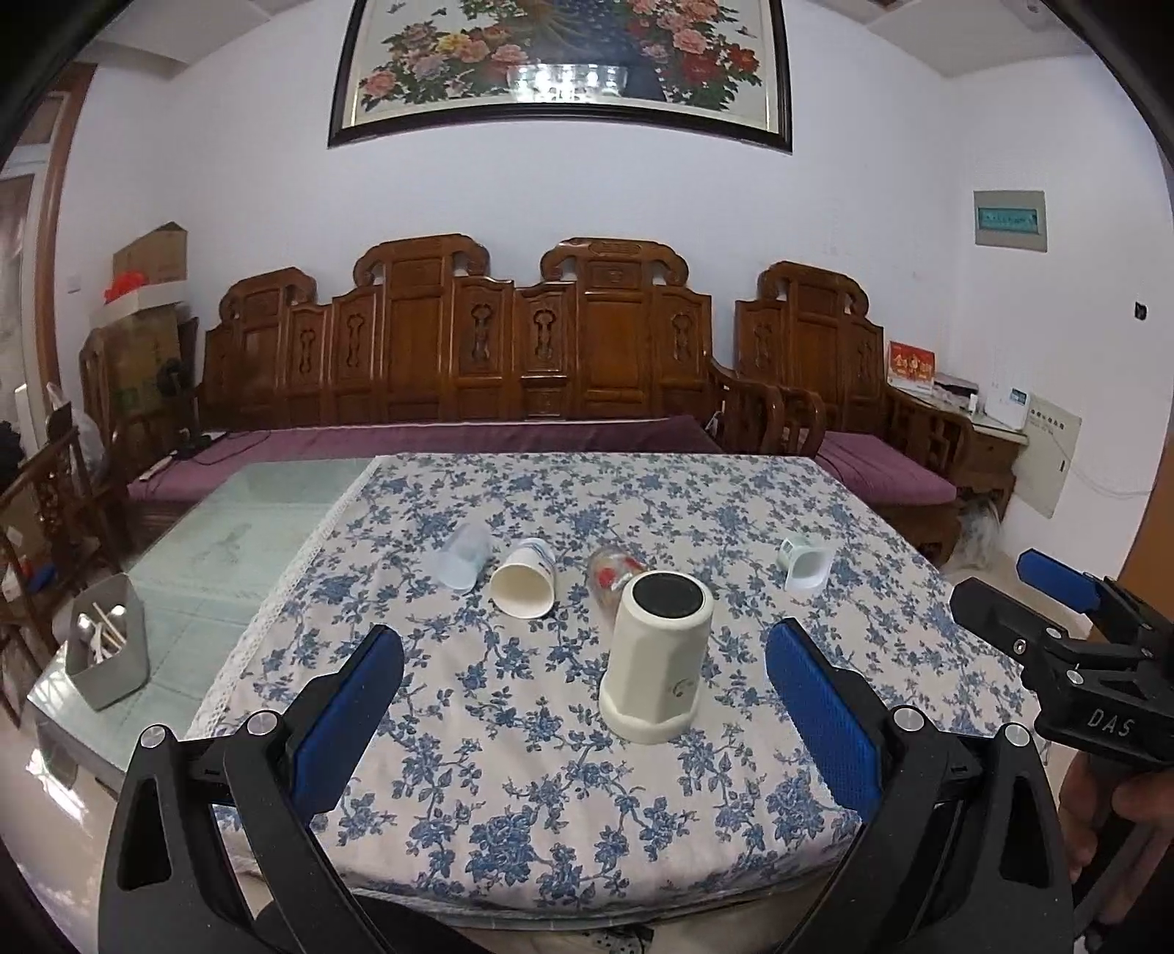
**Question:** Looking at the frosted plastic cup at pixel <467, 551>, how wide is it?
[A] 53 millimetres
[B] 30 millimetres
**Answer:** [A]

**Question:** How long is the frosted plastic cup at pixel <467, 551> at its longest point?
[A] 32 millimetres
[B] 45 millimetres
[C] 64 millimetres
[D] 91 millimetres
**Answer:** [D]

**Question:** Depth estimate for the white paper cup at pixel <523, 581>, please.
[A] 474 millimetres
[B] 125 millimetres
[C] 243 millimetres
**Answer:** [A]

